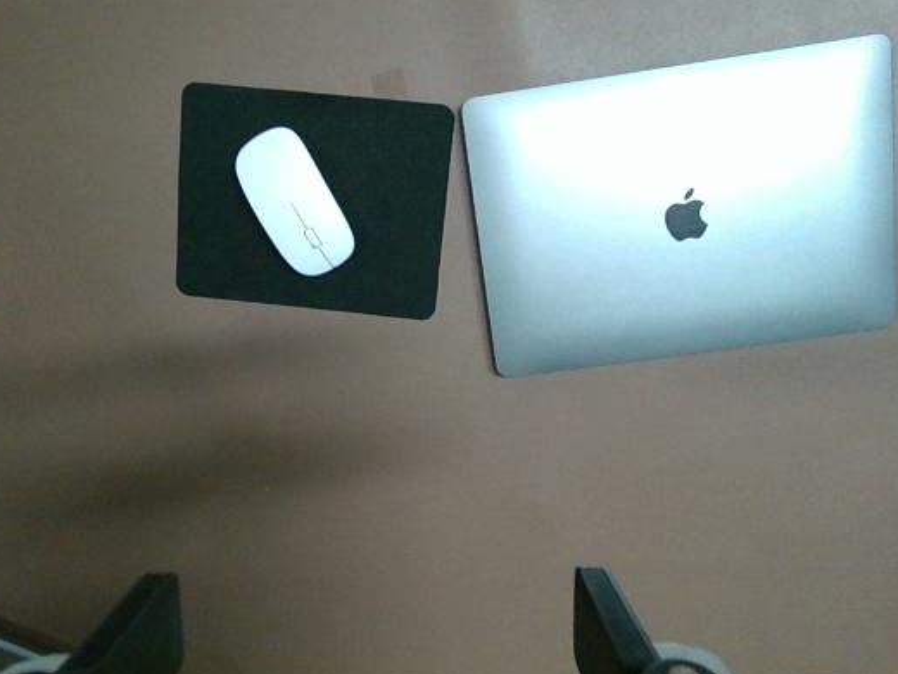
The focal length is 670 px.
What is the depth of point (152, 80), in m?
0.500
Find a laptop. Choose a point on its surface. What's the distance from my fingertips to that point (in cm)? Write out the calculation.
Where the fingertips would meet: at (381, 585), depth ≈ 16.4 cm
Laptop: at (696, 208), depth ≈ 49.1 cm
Forward = object depth − fingertip depth = 49.1 − 16.4 = 32.7 cm
Right of the fingertips ≈ 21.2 cm
Down from the fingertips ≈ -15.4 cm
Total distance = √(forward² + right² + down²) = √(32.7² + 21.2² + (-15.4)²) = 41.9 cm
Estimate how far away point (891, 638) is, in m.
0.554
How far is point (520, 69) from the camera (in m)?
0.485
